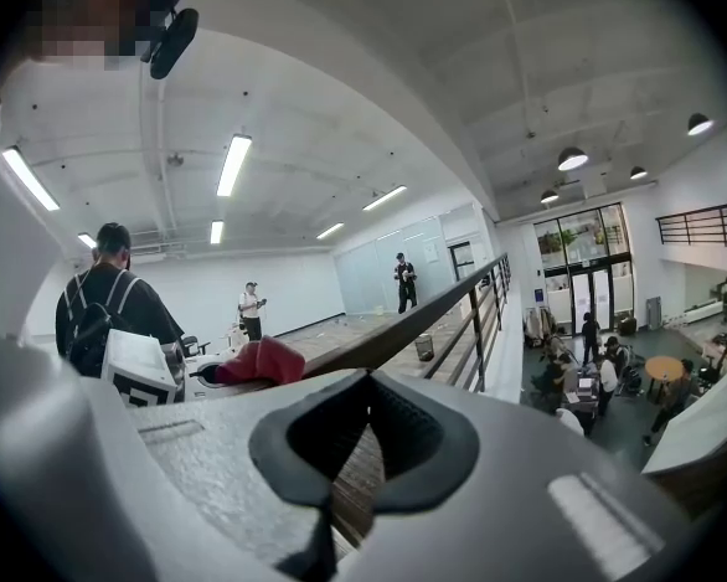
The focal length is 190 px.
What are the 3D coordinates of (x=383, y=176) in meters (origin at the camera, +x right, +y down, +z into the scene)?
(0.489, -2.784, 4.091)

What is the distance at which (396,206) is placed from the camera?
15.993 feet

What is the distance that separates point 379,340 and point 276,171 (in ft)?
12.92

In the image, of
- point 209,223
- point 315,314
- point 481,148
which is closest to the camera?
point 481,148

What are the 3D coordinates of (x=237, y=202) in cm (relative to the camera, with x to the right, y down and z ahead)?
(-293.8, -199.4, 362.0)

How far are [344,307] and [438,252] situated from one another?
391.3 cm

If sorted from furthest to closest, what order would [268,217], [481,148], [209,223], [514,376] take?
[268,217] > [209,223] > [481,148] > [514,376]

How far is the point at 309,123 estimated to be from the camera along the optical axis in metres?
2.13

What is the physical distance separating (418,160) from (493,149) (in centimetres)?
175.5

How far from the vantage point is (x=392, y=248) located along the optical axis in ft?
17.05

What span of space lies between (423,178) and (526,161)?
2.88m

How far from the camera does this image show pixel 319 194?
14.276ft

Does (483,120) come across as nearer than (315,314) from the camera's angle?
Yes

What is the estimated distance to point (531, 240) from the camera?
4859 mm

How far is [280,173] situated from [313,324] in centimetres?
466.1

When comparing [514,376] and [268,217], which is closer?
[514,376]

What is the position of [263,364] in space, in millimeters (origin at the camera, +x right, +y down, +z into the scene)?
(-129, 96, 221)

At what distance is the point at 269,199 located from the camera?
12.973 feet

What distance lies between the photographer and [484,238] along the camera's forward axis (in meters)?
3.52

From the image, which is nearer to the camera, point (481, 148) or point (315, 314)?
point (481, 148)

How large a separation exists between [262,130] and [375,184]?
3049 millimetres

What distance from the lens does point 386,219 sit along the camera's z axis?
516.5 cm

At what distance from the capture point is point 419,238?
4624mm
